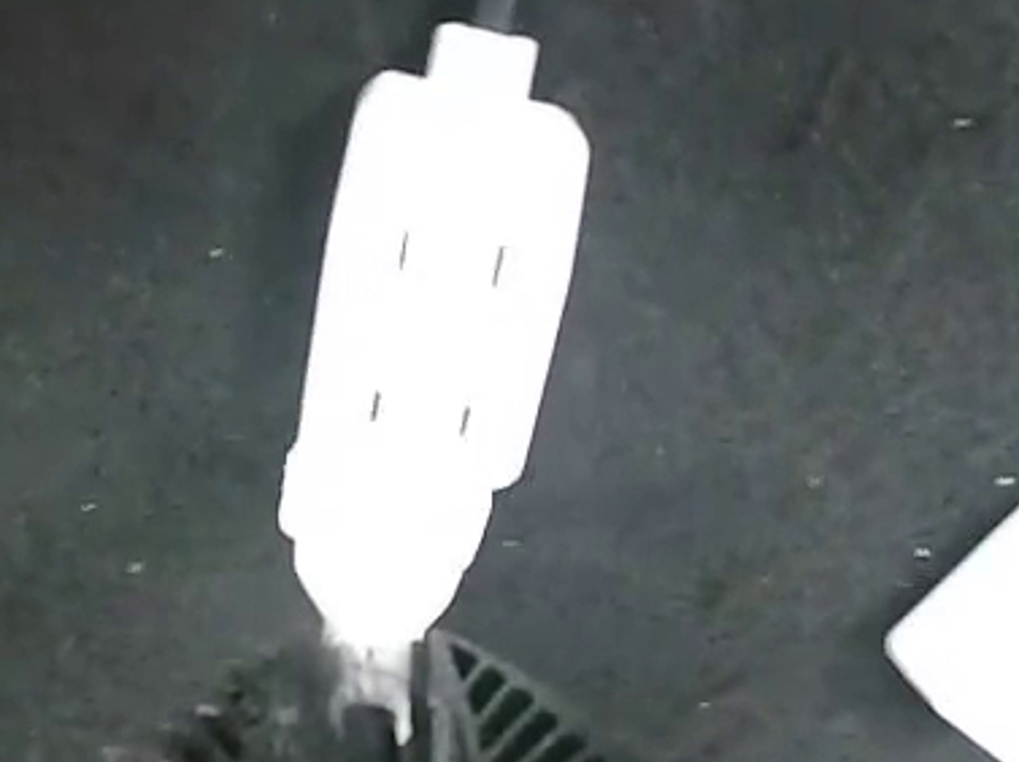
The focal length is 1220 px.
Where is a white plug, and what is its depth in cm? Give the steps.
Location: (460, 185)
Edge pixels: (378, 650), (490, 33)
Apparent size = √((490 - 378)² + (650 - 33)²) = 627 px
Real size ≈ 7.7 cm
Distance = focal length × real size / apparent size = 1220 × 7.7 / 627 = 15.0 cm
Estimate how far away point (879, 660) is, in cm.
20.7
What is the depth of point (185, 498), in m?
0.185
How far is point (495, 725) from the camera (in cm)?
11.7
